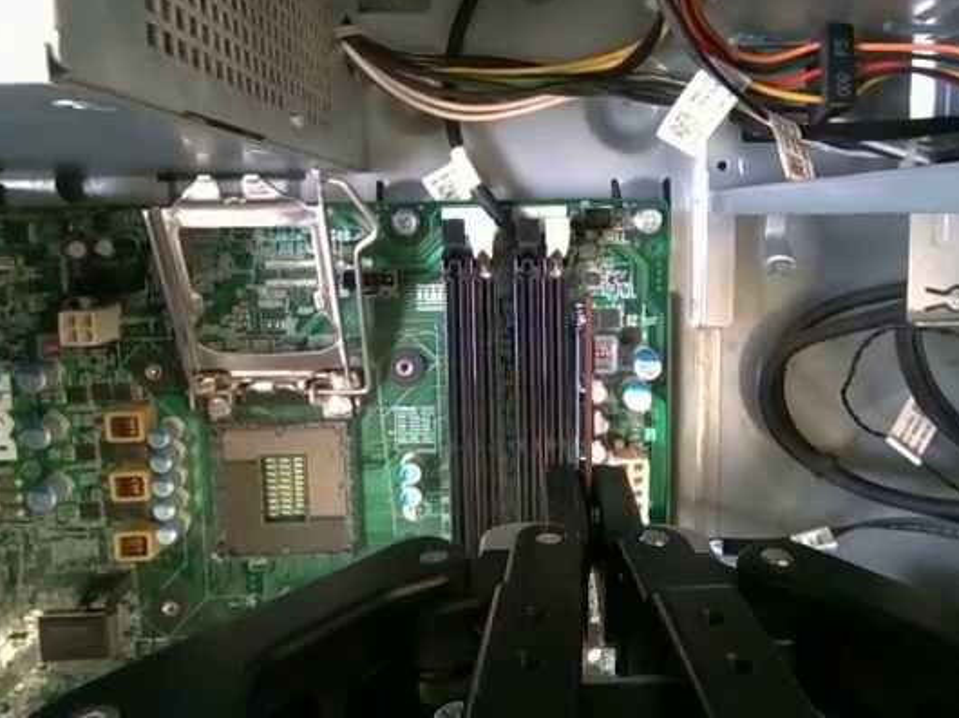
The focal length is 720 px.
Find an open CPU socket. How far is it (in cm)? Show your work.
Position in the image: (284, 483)
Edge pixels: (219, 490), (351, 488)
Apparent span = √((351 - 219)² + (490 - 488)²) = 132 px
True span ≈ 4.0 cm
Depth = focal length · true span / apparent span = 720 · 4.0 / 132 = 21.8 cm
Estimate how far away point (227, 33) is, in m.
0.111
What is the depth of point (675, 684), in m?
0.082
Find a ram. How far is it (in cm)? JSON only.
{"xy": [585, 395], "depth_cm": 21.1}
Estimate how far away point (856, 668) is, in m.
0.096
